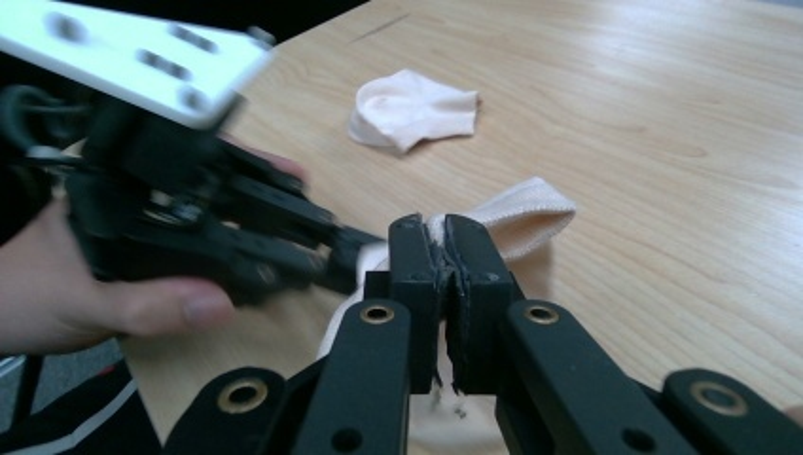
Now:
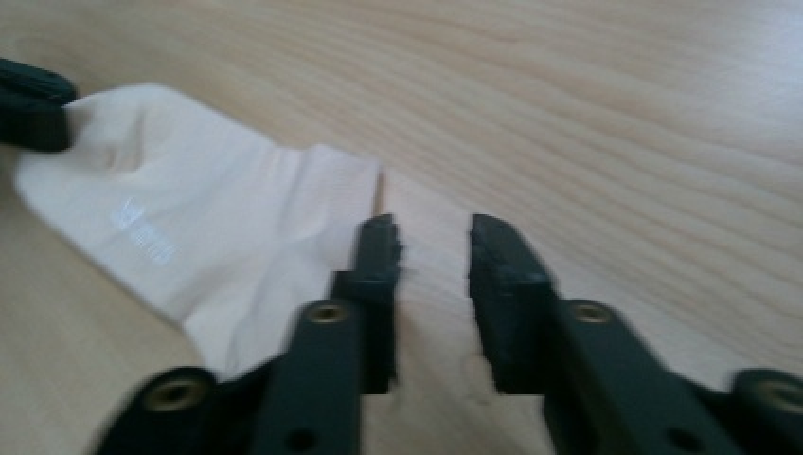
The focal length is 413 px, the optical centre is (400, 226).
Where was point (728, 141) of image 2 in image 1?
out of view
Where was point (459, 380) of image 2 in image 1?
out of view
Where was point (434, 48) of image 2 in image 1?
[646, 272]
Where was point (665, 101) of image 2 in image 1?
out of view
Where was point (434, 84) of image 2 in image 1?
[654, 310]
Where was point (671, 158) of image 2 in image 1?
out of view
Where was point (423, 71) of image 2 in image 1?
[640, 293]
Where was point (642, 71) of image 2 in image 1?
out of view
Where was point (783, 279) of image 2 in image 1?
out of view
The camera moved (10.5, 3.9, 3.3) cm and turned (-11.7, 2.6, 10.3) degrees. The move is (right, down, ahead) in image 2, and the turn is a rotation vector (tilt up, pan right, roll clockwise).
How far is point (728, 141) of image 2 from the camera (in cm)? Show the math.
Match in image 1: out of view, so can't triangulate
Estimated depth ≈ 14.2 cm
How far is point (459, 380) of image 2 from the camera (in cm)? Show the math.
Match in image 1: out of view, so can't triangulate
Estimated depth ≈ 12.4 cm
